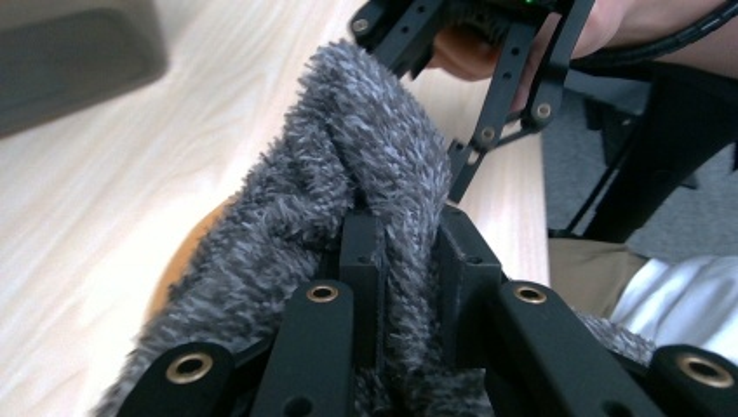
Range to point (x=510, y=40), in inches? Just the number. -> 5.6
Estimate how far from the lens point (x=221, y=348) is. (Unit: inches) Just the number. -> 2.4
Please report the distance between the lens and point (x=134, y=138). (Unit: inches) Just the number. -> 10.3
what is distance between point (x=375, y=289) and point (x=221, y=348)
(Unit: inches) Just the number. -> 1.2
